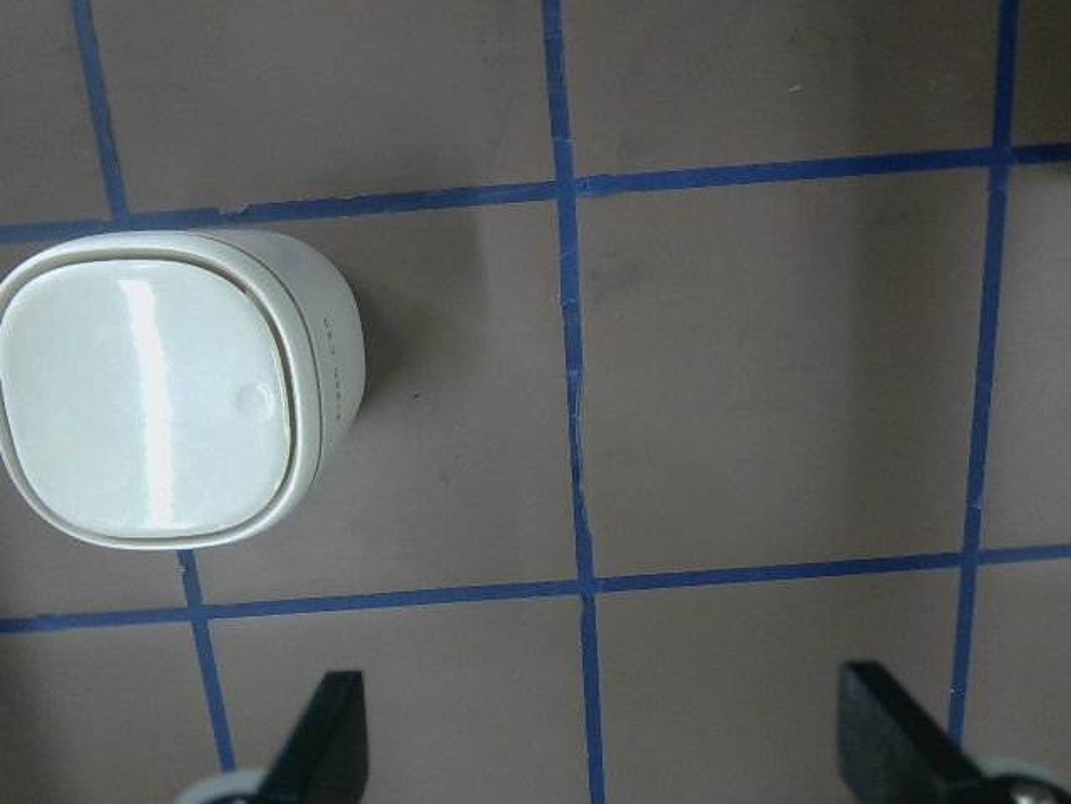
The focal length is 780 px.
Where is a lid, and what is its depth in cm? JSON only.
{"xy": [143, 381], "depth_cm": 30.0}
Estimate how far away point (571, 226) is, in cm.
41.9
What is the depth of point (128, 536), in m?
0.315
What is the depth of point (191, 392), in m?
0.301
